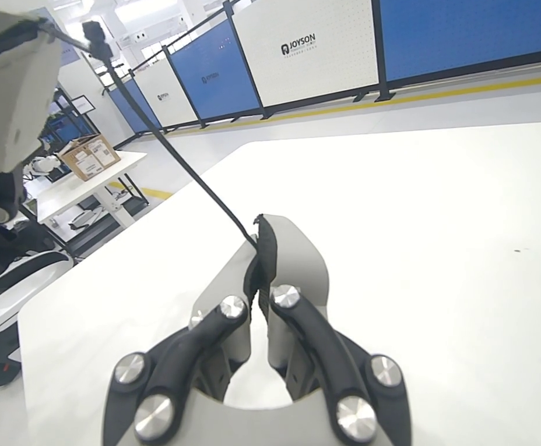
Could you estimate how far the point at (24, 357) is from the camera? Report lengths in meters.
About 0.311 m
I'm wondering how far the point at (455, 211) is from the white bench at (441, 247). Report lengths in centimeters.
About 5.1 cm
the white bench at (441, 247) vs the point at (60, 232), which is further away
The point at (60, 232)
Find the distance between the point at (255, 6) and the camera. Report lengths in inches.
About 94.9 in
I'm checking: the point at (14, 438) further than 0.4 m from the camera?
Yes
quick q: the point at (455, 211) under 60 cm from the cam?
Yes
